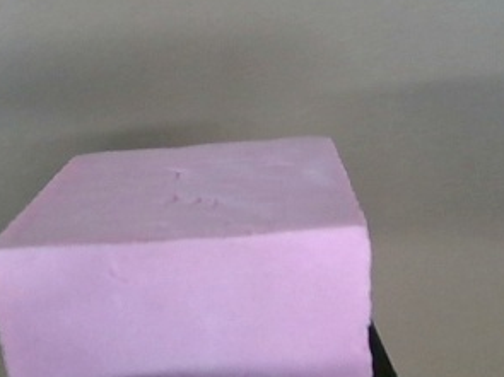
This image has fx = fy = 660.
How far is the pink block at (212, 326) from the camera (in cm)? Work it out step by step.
Real size ≈ 6.3 cm
Opposite edges: (0, 343), (370, 315)
Size in the image = √((370 − 0)² + (343 − 315)²) = 371 px
Depth = focal length × real size / size in the image = 660 × 6.3 / 371 = 11.2 cm
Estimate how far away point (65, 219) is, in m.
0.119
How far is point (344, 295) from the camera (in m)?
0.111
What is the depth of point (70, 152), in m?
0.279
